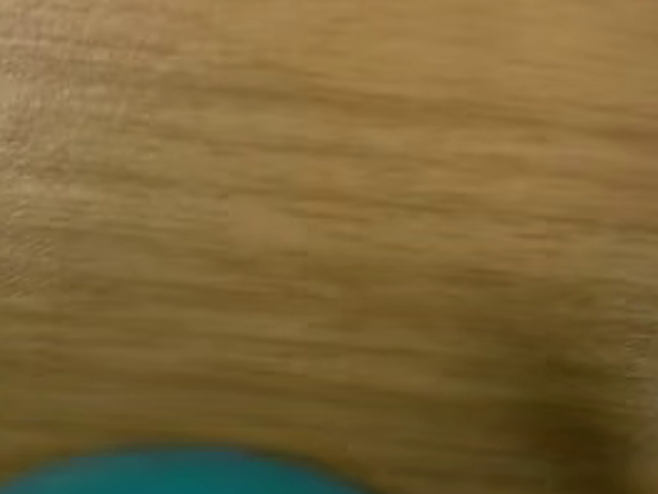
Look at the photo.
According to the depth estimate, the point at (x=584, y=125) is 3 inches from the camera.
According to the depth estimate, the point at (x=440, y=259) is 3 inches from the camera.
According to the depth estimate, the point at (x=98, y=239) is 3 inches from the camera.
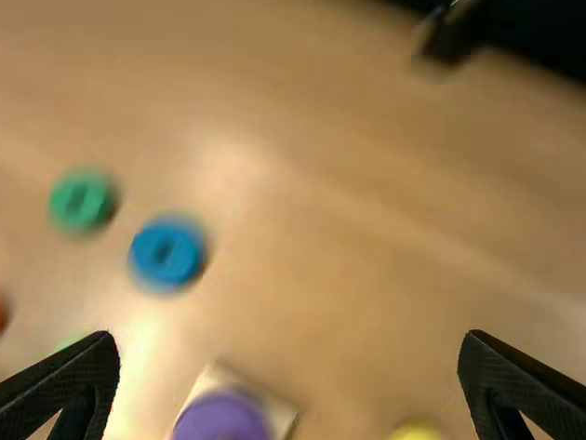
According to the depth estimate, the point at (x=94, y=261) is 13 inches from the camera.
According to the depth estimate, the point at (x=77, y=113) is 15 inches from the camera.
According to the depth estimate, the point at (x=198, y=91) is 16 inches from the camera.
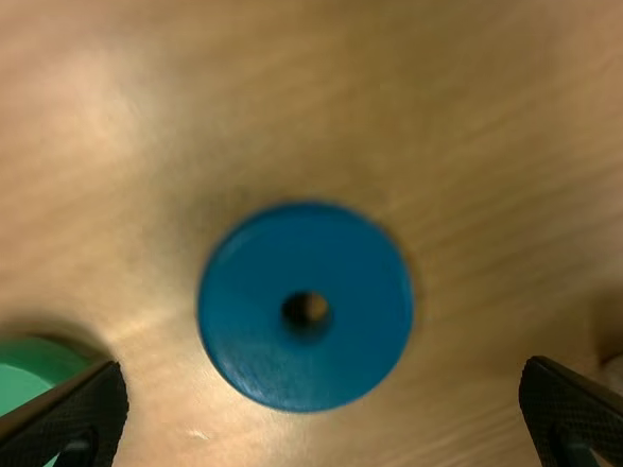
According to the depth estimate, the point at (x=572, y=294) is 6 inches from the camera.
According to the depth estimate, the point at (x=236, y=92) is 5 inches from the camera.
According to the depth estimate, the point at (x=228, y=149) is 5 inches from the camera.
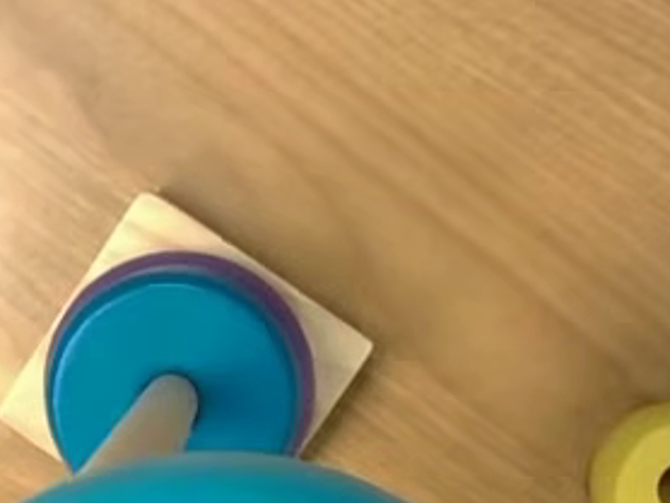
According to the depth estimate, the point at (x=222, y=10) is 12 inches from the camera.
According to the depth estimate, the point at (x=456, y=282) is 12 inches from the camera.
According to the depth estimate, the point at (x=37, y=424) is 11 inches from the camera.
